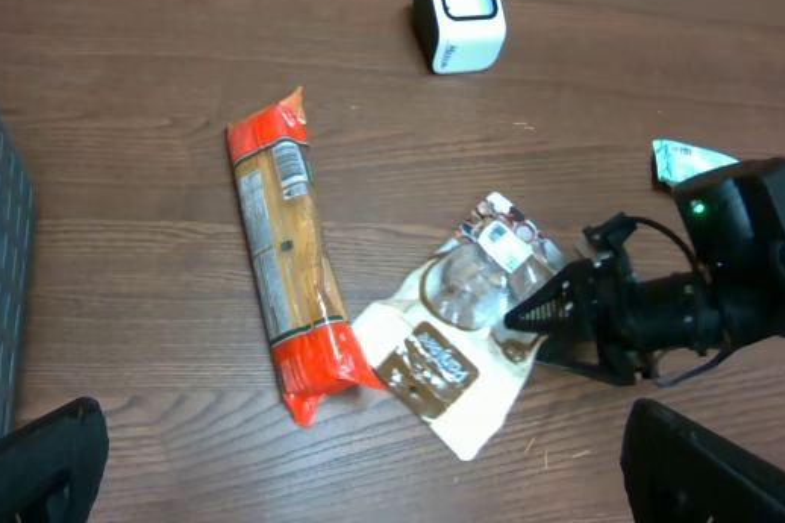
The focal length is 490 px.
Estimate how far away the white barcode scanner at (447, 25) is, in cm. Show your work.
True size ≈ 10.7 cm
Edges: (415, 25), (505, 25)
Apparent size = 505 - 415 = 90 px
Depth = focal length · true size / apparent size = 490 · 10.7 / 90 = 58.3 cm
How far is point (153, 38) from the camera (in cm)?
55.2
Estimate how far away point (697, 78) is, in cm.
70.1
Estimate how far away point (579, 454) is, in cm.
44.9
